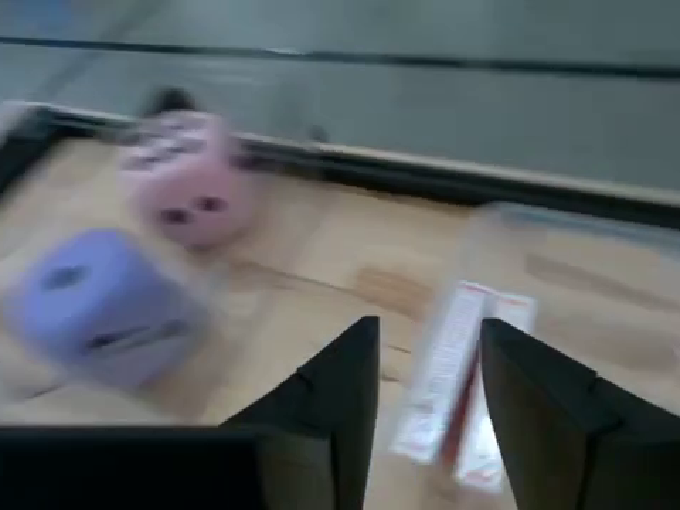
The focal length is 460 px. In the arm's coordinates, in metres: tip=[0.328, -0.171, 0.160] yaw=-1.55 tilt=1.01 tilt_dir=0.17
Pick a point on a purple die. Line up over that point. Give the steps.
Purple die: pixel (102, 316)
Going straight down, the gripper lands at: (478, 467)
Offset right in the image ≈ -0.206 m
Offset up in the image ≈ 0.081 m
Image right, in the arm's axes = (cos(yaw), sin(yaw)) = (cos(-1.55), sin(-1.55)) = (0.021, -1.000)
Image up, in the arm's axes = (-sin(yaw), cos(yaw)) = (1.000, 0.021)
Move = offset right · image right + offset up · image up = -0.206 · (0.021, -1.000) + 0.081 · (1.000, 0.021) = (0.077, 0.208) m
Target = tip + move = (0.328, -0.171) + (0.077, 0.208) = (0.405, 0.037) m
Length of the move = √(0.077² + 0.208²) = 0.222 m
Already lined up (within 0.02 m)? 0.222 ≥ 0.02, so no
